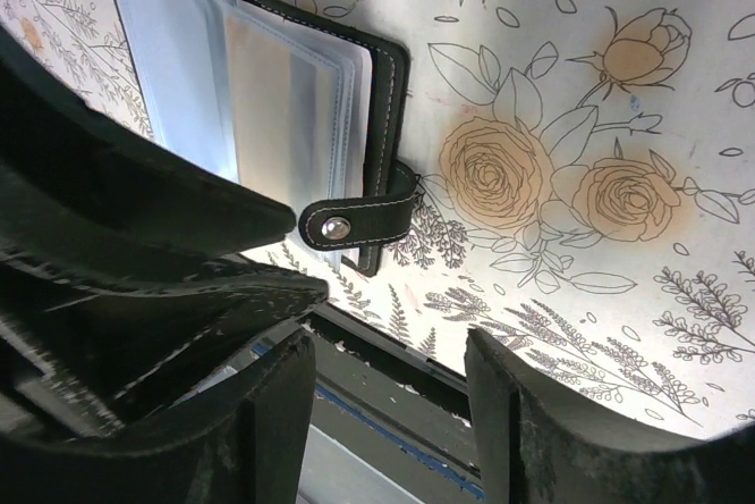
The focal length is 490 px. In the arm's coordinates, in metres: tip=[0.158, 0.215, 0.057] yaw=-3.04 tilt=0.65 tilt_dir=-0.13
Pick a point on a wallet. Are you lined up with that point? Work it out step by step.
Wallet: pixel (276, 87)
Where the gripper would land if it went straight down: (478, 248)
Error right in the image ≈ -0.085 m
Error up in the image ≈ 0.044 m
Image right, in the arm's axes = (cos(yaw), sin(yaw)) = (cos(-3.04), sin(-3.04)) = (-0.995, -0.101)
Image up, in the arm's axes = (-sin(yaw), cos(yaw)) = (0.101, -0.995)
Move = error right × image right + error up × image up = -0.085 × (-0.995, -0.101) + 0.044 × (0.101, -0.995) = (0.089, -0.035) m
Target = tip + move = (0.158, 0.215) + (0.089, -0.035) = (0.247, 0.180) m
Distance to move = √(0.089² + (-0.035)²) = 0.096 m
Lined up (within 0.02 m)? 0.096 ≥ 0.02, so no
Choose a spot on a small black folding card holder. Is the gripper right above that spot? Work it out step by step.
Small black folding card holder: pixel (365, 221)
Where the gripper would land if it went straight down: (478, 248)
Error right in the image ≈ -0.031 m
Error up in the image ≈ 0.014 m
Image right, in the arm's axes = (cos(yaw), sin(yaw)) = (cos(-3.04), sin(-3.04)) = (-0.995, -0.101)
Image up, in the arm's axes = (-sin(yaw), cos(yaw)) = (0.101, -0.995)
Move = error right × image right + error up × image up = -0.031 × (-0.995, -0.101) + 0.014 × (0.101, -0.995) = (0.032, -0.011) m
Target = tip + move = (0.158, 0.215) + (0.032, -0.011) = (0.190, 0.204) m
Distance to move = √(0.032² + (-0.011)²) = 0.034 m
Lined up (within 0.02 m)? 0.034 ≥ 0.02, so no
